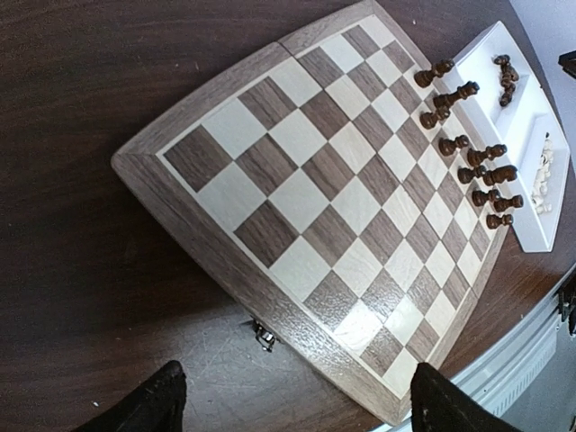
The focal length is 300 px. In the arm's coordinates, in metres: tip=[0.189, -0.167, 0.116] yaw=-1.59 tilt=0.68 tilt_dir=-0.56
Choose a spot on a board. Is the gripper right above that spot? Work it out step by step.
Board: at (297, 175)
Going straight down, the gripper lands at: (236, 326)
Gap right in the image ≈ 0.031 m
Gap up in the image ≈ 0.099 m
Image right, in the arm's axes = (cos(yaw), sin(yaw)) = (cos(-1.59), sin(-1.59)) = (-0.019, -1.000)
Image up, in the arm's axes = (-sin(yaw), cos(yaw)) = (1.000, -0.019)
Move = gap right · image right + gap up · image up = 0.031 · (-0.019, -1.000) + 0.099 · (1.000, -0.019) = (0.098, -0.033) m
Goal = tip + move = (0.189, -0.167) + (0.098, -0.033) = (0.287, -0.200) m
Distance to move = √(0.098² + (-0.033)²) = 0.103 m
Lined up (within 0.02 m)? 0.103 ≥ 0.02, so no
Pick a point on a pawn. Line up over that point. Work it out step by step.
Pawn: at (446, 146)
Going straight down, the gripper lands at: (236, 326)
Gap right in the image ≈ 0.172 m
Gap up in the image ≈ 0.145 m
Image right, in the arm's axes = (cos(yaw), sin(yaw)) = (cos(-1.59), sin(-1.59)) = (-0.019, -1.000)
Image up, in the arm's axes = (-sin(yaw), cos(yaw)) = (1.000, -0.019)
Move = gap right · image right + gap up · image up = 0.172 · (-0.019, -1.000) + 0.145 · (1.000, -0.019) = (0.142, -0.175) m
Goal = tip + move = (0.189, -0.167) + (0.142, -0.175) = (0.331, -0.342) m
Distance to move = √(0.142² + (-0.175)²) = 0.225 m
Already lined up (within 0.02 m)? 0.225 ≥ 0.02, so no
